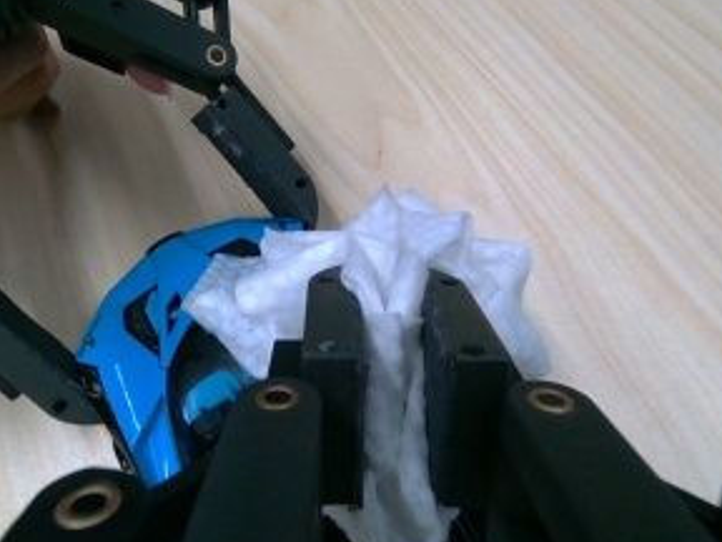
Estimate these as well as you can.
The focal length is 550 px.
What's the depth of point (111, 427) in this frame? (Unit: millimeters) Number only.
121
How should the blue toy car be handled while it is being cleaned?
Hold it steady with a gentle grip so that it doesn't slip or get scratched.
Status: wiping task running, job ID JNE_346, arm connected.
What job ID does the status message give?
The job ID given is JNE_346.
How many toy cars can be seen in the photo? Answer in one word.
One
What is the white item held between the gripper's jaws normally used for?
It is normally used for wiping surfaces clean.
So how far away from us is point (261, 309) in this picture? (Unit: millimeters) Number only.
94
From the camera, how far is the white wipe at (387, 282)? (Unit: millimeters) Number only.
89
